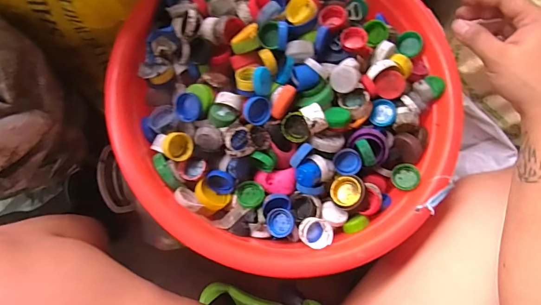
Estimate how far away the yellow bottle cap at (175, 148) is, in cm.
40.4
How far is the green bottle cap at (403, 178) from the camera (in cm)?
42.4
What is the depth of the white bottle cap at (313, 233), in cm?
40.0
